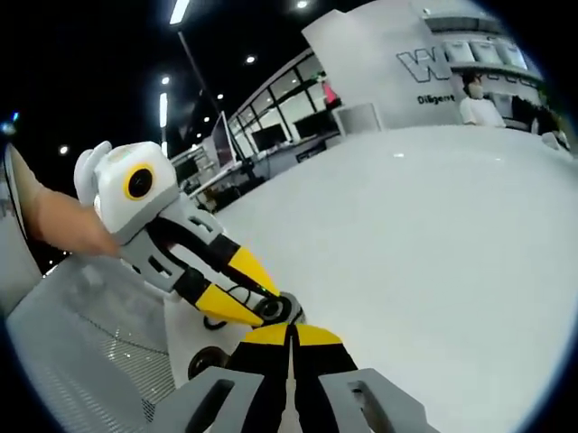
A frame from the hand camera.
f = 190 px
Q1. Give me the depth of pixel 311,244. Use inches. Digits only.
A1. 9.1

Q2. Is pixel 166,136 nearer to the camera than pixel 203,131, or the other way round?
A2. pixel 166,136

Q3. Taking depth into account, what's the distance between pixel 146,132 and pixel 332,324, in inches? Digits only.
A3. 163.4

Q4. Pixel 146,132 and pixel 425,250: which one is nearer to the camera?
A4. pixel 425,250

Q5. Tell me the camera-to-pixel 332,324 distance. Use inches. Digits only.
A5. 5.0

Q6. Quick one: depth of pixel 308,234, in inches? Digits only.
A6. 10.0

